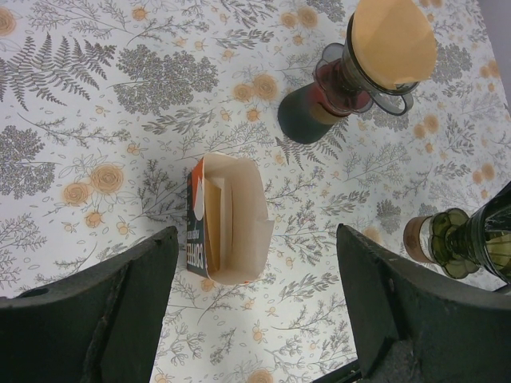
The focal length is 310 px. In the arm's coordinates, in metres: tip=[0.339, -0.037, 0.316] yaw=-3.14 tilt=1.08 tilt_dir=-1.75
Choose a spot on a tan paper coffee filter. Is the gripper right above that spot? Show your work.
Tan paper coffee filter: pixel (393, 39)
Spot straight below the gripper: (197, 243)
Error right in the picture: about 0.175 m
Error up in the picture: about 0.206 m
Picture right, in the arm's axes = (cos(yaw), sin(yaw)) = (cos(-3.14), sin(-3.14)) = (-1.000, -0.002)
Picture up, in the arm's axes = (-sin(yaw), cos(yaw)) = (0.002, -1.000)
Move = error right * picture right + error up * picture up = 0.175 * (-1.000, -0.002) + 0.206 * (0.002, -1.000) = (-0.175, -0.206) m
Goal = tip + move = (0.339, -0.037) + (-0.175, -0.206) = (0.164, -0.243) m
Distance to move = sqrt((-0.175)^2 + (-0.206)^2) = 0.270 m
Lined up (within 0.02 m)? 0.270 >= 0.02, so no
